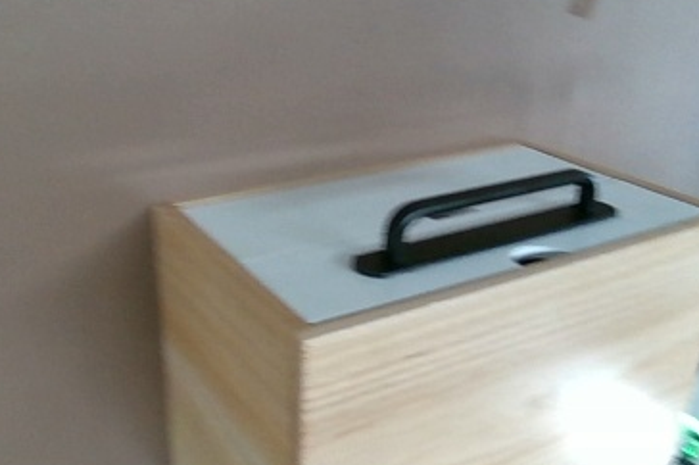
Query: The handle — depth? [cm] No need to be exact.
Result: 42
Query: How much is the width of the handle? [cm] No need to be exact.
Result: 4
